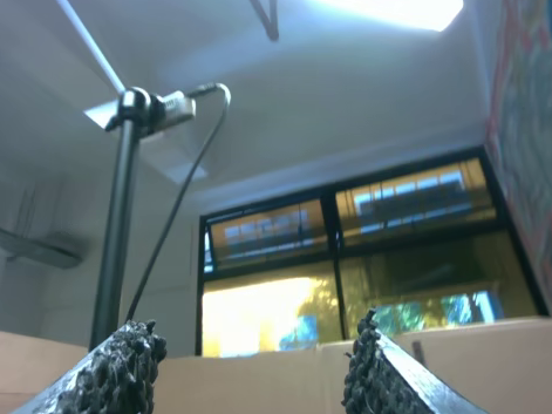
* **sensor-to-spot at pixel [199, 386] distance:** 1.10 metres
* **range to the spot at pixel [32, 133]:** 3.17 metres
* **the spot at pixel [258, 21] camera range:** 2.26 metres
